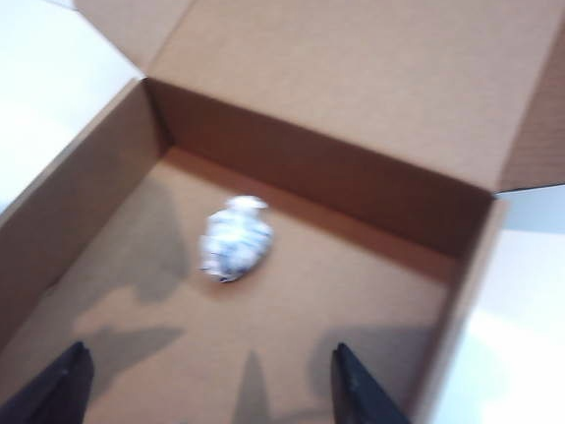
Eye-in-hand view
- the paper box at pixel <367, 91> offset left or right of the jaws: right 6 cm
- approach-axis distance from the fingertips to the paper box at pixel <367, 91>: 15 cm
